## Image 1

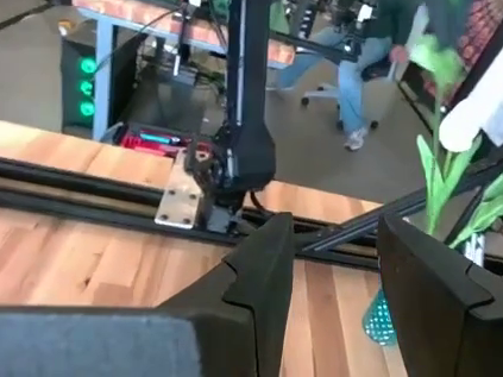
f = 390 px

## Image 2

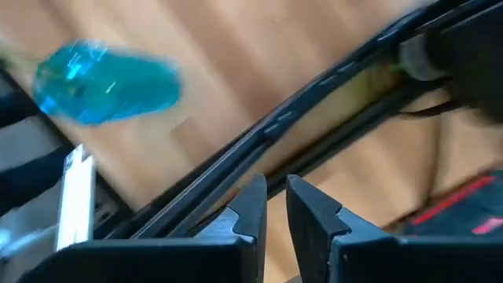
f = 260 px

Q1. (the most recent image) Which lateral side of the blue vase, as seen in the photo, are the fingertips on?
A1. Right.

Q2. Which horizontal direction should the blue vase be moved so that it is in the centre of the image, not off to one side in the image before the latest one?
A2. Left.

